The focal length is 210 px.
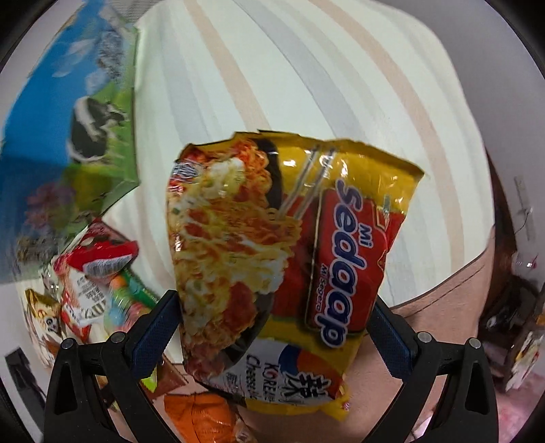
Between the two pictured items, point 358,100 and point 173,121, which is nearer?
point 358,100

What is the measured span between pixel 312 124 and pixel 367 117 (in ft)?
0.096

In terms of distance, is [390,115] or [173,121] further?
[173,121]

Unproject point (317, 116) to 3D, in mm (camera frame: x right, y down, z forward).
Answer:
(23, -57, 93)

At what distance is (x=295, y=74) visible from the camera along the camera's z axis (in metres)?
0.092

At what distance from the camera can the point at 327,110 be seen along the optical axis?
3.61 inches

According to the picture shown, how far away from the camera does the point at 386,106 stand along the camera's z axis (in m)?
0.084

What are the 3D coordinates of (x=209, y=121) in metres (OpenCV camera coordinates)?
(-0.035, -0.063, 0.106)

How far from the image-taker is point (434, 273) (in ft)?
0.281

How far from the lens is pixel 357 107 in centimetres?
8.8

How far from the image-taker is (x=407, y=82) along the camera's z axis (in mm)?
78

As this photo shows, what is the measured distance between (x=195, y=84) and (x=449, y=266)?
0.616ft

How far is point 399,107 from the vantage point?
3.22 inches

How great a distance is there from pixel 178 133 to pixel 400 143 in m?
0.125

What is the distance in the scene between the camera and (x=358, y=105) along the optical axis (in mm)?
87

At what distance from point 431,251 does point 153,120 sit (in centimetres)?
18.6

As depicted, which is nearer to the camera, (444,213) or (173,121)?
(444,213)

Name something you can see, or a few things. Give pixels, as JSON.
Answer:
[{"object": "cloth", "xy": [307, 85]}, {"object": "yellow Mi Sedaap noodle pack", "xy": [283, 259]}]
